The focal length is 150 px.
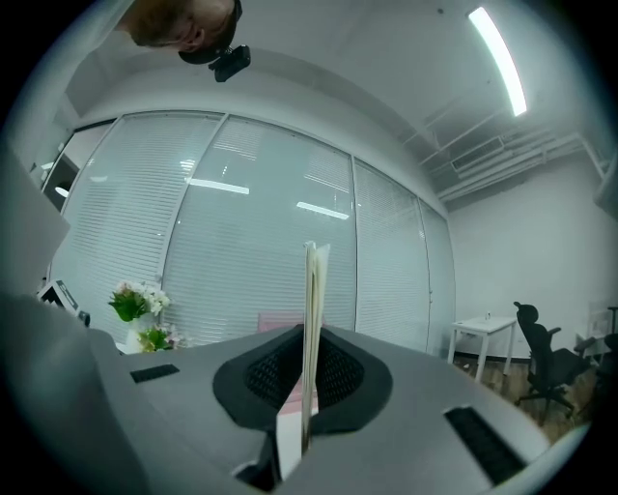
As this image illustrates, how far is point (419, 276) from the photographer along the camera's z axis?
134.5 cm

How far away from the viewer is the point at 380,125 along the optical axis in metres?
1.884

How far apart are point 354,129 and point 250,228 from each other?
1.788 m

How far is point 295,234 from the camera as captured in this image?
837 millimetres

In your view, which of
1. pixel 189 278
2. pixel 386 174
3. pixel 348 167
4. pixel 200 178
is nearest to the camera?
pixel 189 278

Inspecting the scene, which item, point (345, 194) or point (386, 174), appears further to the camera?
point (386, 174)

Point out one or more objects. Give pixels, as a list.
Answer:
- notebook (314, 291)

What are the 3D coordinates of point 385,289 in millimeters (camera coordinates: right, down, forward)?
(610, 332, 1064)

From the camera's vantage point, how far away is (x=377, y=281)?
1035 millimetres

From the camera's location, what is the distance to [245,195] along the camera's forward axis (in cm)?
76.2

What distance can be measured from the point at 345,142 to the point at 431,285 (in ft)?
6.268

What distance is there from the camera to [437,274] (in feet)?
5.205

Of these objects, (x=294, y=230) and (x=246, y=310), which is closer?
(x=246, y=310)

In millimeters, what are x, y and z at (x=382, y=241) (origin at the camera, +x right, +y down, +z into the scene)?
(628, -58, 1168)

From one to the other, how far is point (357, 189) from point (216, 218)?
3.587 feet

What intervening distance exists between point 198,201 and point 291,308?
0.757m

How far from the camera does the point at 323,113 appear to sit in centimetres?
129.7

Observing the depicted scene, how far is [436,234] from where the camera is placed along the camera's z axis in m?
1.826
